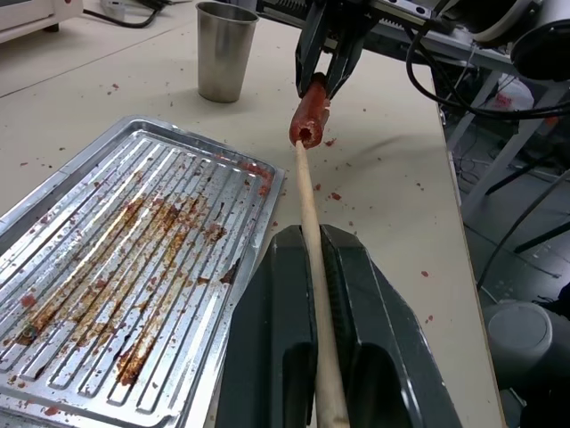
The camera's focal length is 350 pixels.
(1) Tell me whether the wooden skewer near (306, 214) is closer to the camera than the grey metal cup near (224, 52).
Solution: Yep
(2) Find the depth of pixel (107, 396).
Solution: 15 centimeters
(3) Depth of pixel (446, 239) from the viewer?
Solution: 30 centimeters
